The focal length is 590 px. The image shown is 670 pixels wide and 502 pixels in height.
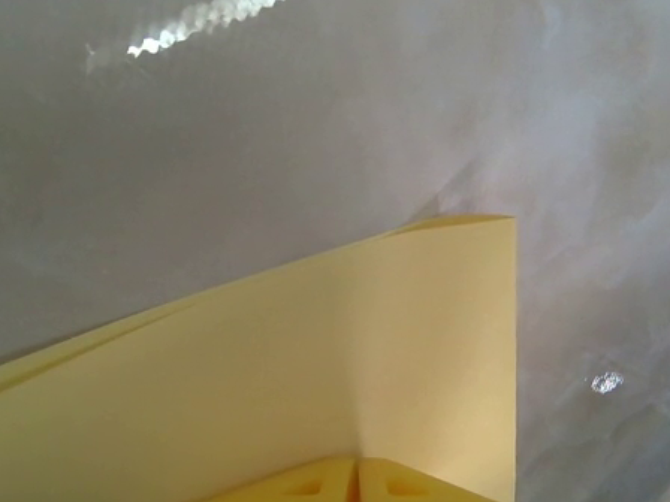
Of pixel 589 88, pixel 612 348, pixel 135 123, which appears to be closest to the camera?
pixel 135 123

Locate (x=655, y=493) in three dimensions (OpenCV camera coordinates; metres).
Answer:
(0.094, 0.071, 0.166)

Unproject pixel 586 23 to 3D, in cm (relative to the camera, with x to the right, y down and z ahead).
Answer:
(3.9, -3.6, 9.1)

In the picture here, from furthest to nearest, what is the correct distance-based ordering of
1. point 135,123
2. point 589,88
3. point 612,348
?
point 612,348 → point 589,88 → point 135,123

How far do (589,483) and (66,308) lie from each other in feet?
0.428

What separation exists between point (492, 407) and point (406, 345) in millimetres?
28

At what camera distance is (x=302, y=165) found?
0.234 ft

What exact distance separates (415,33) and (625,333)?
88mm

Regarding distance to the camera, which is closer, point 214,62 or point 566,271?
point 214,62

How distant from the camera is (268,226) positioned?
0.234 feet

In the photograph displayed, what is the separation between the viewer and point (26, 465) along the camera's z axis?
6.2 centimetres

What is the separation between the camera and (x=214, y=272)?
0.069 m

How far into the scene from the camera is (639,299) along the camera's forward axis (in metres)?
0.126

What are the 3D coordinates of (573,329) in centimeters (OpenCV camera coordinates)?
(4.7, 1.6, 11.5)

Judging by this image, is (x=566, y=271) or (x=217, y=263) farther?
(x=566, y=271)

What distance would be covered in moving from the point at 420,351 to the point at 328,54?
1.83 inches

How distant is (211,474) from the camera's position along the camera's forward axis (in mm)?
75

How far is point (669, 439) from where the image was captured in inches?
6.28

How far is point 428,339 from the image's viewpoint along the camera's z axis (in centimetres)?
9.1

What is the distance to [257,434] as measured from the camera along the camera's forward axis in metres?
0.078

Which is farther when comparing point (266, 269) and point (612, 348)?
point (612, 348)

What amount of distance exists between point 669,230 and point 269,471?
98 mm

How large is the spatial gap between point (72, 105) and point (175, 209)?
14 mm
